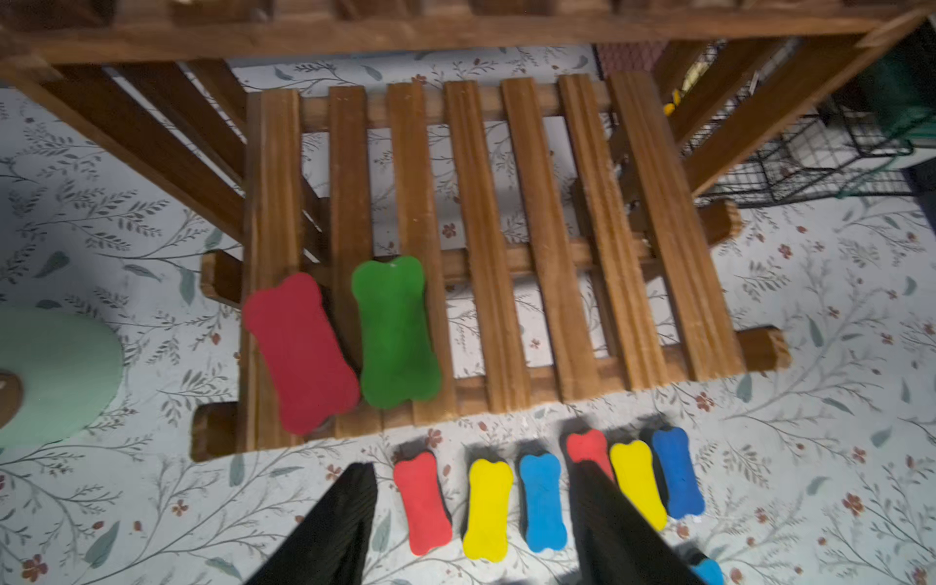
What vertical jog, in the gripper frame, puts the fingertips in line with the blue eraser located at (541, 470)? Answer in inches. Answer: down: 6.9 inches
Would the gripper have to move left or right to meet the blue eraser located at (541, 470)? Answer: right
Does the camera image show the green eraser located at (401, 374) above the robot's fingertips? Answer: yes
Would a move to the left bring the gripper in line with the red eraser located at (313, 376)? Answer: yes
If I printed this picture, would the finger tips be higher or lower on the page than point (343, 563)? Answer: higher
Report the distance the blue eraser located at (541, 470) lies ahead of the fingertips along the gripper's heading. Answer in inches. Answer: 5.2 inches
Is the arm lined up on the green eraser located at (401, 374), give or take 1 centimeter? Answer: no
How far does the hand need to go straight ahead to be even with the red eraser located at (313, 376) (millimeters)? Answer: 60 millimeters
